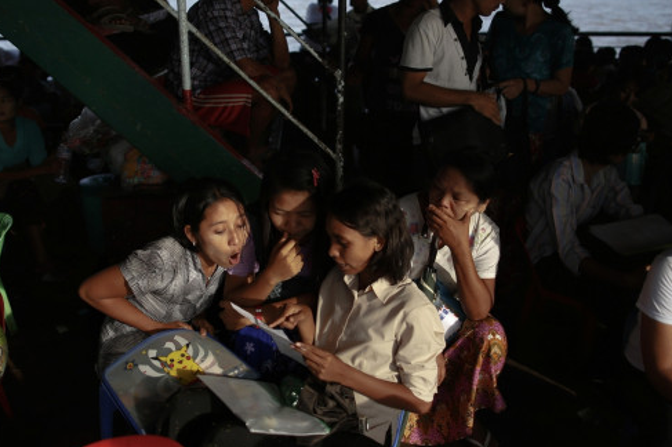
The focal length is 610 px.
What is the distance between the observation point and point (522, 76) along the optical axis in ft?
12.3

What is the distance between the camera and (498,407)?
274cm

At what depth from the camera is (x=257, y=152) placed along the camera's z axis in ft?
13.5

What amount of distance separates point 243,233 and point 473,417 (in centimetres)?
135

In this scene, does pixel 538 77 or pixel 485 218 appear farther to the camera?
pixel 538 77

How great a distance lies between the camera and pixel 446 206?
2.71 meters

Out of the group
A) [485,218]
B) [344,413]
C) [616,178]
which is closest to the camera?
[344,413]

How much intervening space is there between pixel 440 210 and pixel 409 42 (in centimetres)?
112

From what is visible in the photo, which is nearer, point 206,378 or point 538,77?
point 206,378

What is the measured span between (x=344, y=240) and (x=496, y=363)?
0.97 meters

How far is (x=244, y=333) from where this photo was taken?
2.57 meters

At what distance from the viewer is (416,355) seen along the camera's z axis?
220cm

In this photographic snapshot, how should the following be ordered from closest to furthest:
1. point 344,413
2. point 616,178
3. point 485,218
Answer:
point 344,413 → point 485,218 → point 616,178

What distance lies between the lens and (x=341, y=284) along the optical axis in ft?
8.10

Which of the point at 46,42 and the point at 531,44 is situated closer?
the point at 46,42

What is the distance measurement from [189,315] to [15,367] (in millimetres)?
1425

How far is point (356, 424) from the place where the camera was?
218cm

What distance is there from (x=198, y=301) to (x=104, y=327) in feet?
1.36

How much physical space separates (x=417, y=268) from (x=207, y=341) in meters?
1.02

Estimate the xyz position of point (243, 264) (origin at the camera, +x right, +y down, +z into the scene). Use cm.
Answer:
(-42, 18, 276)

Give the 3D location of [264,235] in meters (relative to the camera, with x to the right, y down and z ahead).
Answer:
(-0.34, 0.05, 2.87)

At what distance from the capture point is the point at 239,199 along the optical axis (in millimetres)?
2559

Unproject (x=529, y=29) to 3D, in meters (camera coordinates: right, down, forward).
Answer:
(1.15, -1.16, 3.71)
